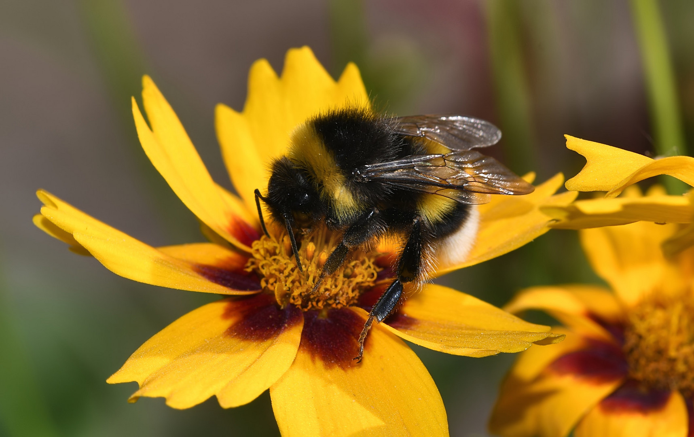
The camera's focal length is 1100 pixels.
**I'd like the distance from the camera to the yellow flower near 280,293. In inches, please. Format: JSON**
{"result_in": 3.3}

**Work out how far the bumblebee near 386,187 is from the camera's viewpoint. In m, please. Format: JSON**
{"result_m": 0.083}

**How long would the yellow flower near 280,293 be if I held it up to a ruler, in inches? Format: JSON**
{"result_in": 1.6}

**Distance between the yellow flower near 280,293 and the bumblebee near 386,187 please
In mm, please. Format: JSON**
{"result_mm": 11}

